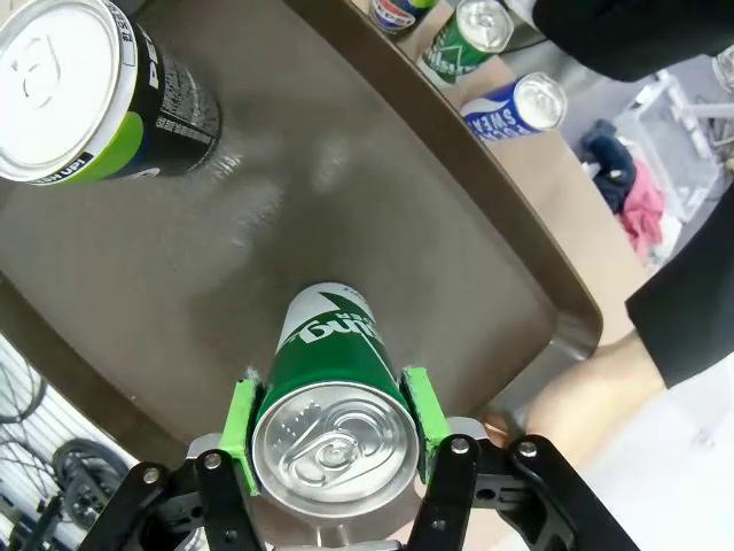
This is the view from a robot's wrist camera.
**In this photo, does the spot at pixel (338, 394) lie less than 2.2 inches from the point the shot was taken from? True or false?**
False

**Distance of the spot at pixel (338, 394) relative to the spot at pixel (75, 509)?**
About 32.3 inches

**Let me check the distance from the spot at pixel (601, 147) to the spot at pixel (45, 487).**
About 73.6 inches

